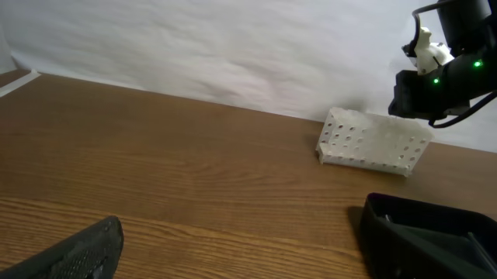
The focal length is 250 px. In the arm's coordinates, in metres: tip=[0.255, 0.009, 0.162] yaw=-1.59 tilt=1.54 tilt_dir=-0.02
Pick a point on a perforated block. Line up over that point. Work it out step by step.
Perforated block: at (373, 139)
Going straight down, the gripper lands: below the picture
Error right in the picture ≈ 0.233 m
Error up in the picture ≈ 0.350 m
Picture right, in the arm's axes = (cos(yaw), sin(yaw)) = (cos(-1.59), sin(-1.59)) = (-0.019, -1.000)
Picture up, in the arm's axes = (-sin(yaw), cos(yaw)) = (1.000, -0.019)
Move = error right · picture right + error up · picture up = 0.233 · (-0.019, -1.000) + 0.350 · (1.000, -0.019) = (0.346, -0.240) m
Goal = tip + move = (0.255, 0.009) + (0.346, -0.240) = (0.601, -0.231) m
Length of the move = √(0.346² + (-0.240)²) = 0.421 m
Already lined up (within 0.02 m)? 0.421 ≥ 0.02, so no
